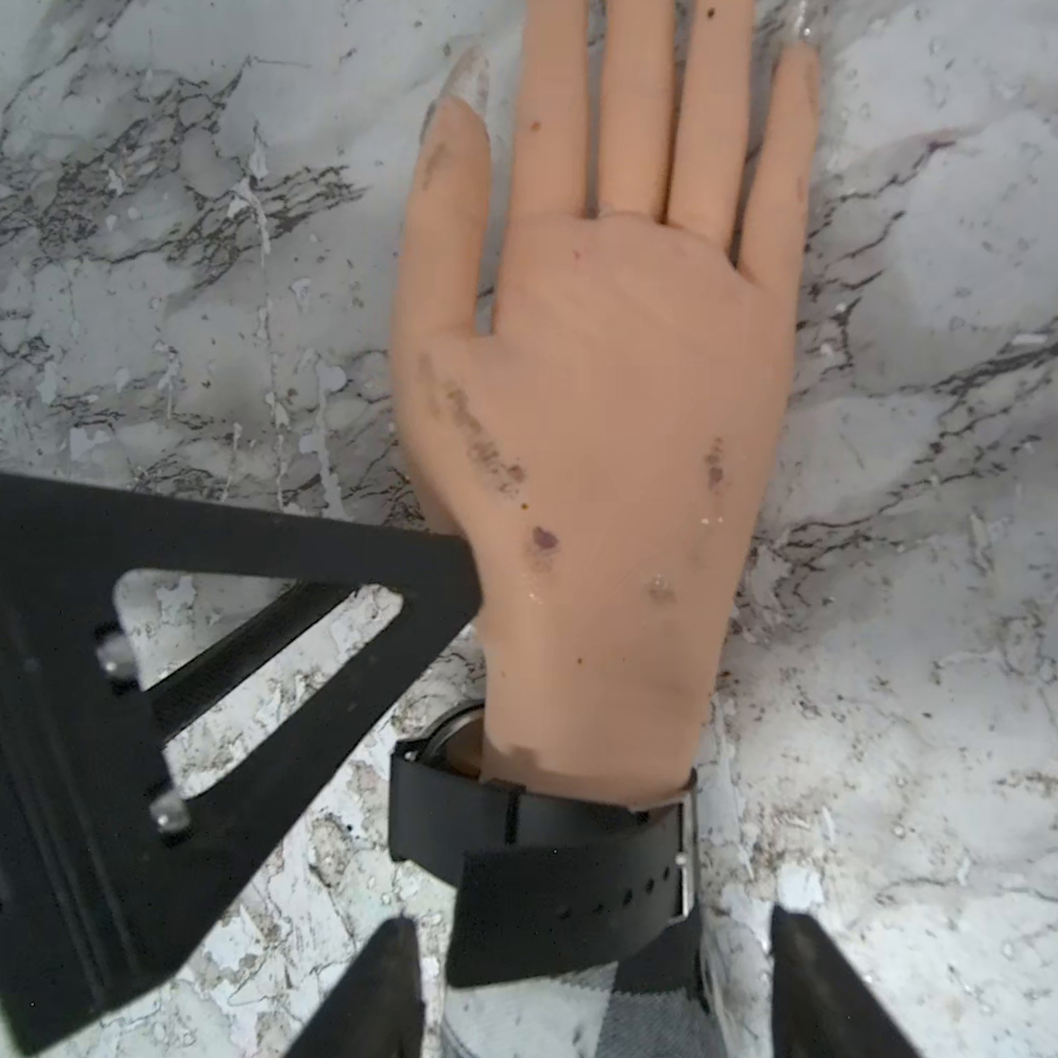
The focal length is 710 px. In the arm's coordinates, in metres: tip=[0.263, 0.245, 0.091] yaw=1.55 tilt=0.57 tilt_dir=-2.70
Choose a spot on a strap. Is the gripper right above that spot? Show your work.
Strap: at (568, 872)
Spot straight below the gripper: (643, 851)
Error right in the picture ≈ -0.012 m
Error up in the picture ≈ -0.001 m
Picture right, in the arm's axes = (cos(yaw), sin(yaw)) = (cos(1.55), sin(1.55)) = (0.021, 1.000)
Picture up, in the arm's axes = (-sin(yaw), cos(yaw)) = (-1.000, 0.021)
Move = error right × picture right + error up × picture up = -0.012 × (0.021, 1.000) + (-0.001) × (-1.000, 0.021) = (0.001, -0.012) m
Goal = tip + move = (0.263, 0.245) + (0.001, -0.012) = (0.264, 0.233) m
Length of the move = √(0.001² + (-0.012)²) = 0.012 m
Lined up (within 0.02 m)? 0.012 < 0.02, so yes
